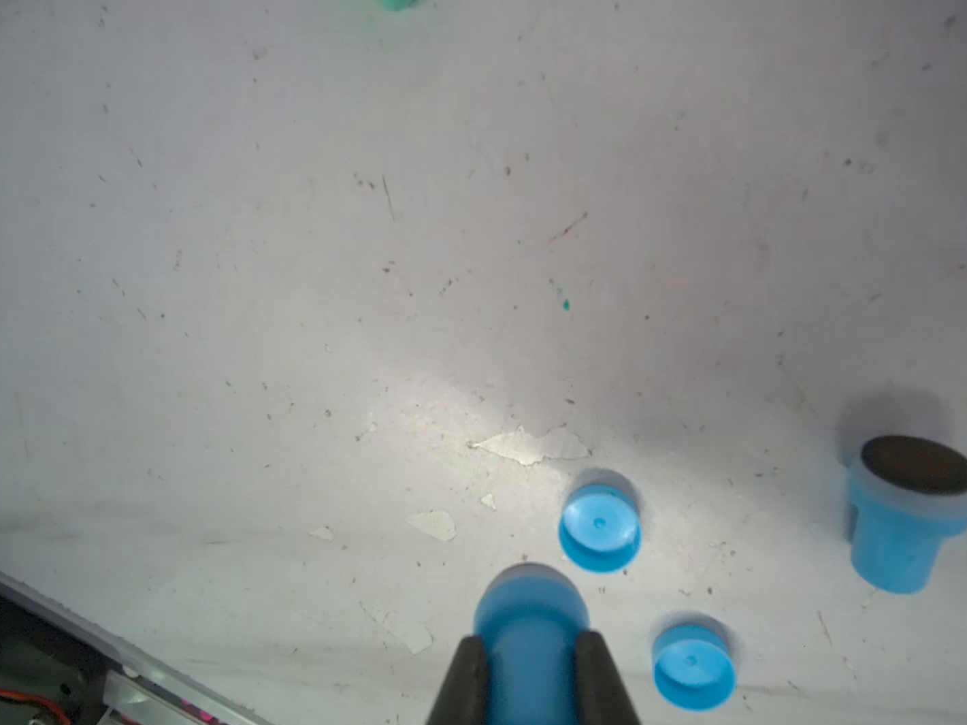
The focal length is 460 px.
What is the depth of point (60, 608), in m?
0.21
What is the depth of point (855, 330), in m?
0.12
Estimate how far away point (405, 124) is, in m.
0.13
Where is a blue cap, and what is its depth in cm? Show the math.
Position in the image: (601, 520)
Opposite edges: (600, 485), (600, 572)
Span in pixels = 572 - 485 = 87 px
Actual span ≈ 2.8 cm
Depth = focal length · actual span / span in pixels = 460 · 2.8 / 87 = 14.8 cm
